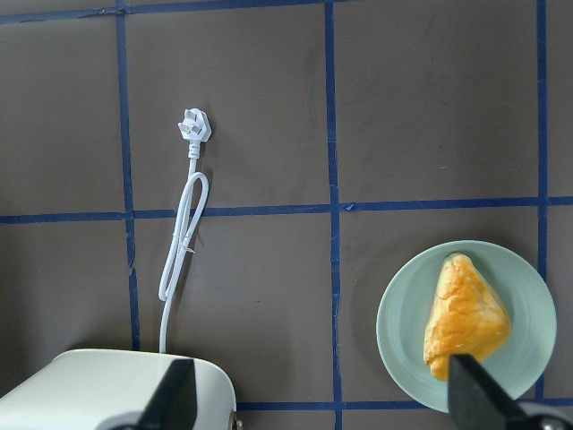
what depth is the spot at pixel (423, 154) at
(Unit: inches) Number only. 18.5
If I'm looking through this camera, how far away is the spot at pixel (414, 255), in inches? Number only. 18.9
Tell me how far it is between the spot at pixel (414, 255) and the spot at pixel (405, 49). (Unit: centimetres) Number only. 23.3
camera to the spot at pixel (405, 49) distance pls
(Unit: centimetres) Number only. 46.1
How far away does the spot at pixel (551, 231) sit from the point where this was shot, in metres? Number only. 0.469
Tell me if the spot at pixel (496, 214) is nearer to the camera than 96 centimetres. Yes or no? Yes.
